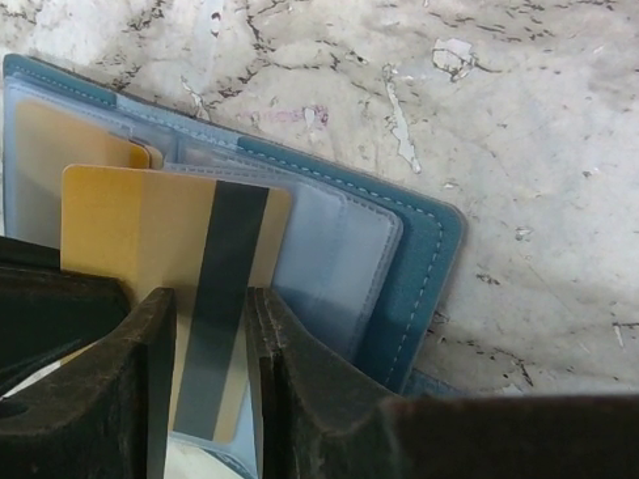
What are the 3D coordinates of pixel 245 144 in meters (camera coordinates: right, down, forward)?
(-0.019, -0.024, 0.144)

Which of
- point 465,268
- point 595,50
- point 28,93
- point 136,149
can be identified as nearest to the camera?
point 595,50

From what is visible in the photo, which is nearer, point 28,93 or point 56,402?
point 56,402

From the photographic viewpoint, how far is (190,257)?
0.473ft

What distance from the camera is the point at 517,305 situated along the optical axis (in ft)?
0.407

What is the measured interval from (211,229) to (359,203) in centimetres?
3.8

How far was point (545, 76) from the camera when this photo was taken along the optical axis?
111 mm

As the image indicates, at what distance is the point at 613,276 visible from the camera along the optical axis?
0.114 metres

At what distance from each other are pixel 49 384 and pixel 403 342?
8.1cm

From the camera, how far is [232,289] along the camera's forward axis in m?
0.149

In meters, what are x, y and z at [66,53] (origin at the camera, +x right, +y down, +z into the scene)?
(-0.081, -0.060, 0.171)

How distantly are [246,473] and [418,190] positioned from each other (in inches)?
4.17

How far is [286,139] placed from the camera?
141 mm

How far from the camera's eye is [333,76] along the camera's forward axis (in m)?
0.130

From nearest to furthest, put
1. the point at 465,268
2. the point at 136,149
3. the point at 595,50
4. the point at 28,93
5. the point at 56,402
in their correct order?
1. the point at 56,402
2. the point at 595,50
3. the point at 465,268
4. the point at 136,149
5. the point at 28,93

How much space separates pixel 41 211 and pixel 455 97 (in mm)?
127

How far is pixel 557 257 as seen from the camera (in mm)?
118

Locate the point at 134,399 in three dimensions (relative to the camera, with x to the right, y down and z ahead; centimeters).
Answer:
(-2.8, 2.5, 8.4)

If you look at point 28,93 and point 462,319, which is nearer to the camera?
point 462,319

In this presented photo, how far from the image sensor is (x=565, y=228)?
0.380 ft

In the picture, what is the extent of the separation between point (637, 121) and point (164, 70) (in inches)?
4.42

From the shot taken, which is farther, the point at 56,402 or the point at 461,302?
the point at 461,302
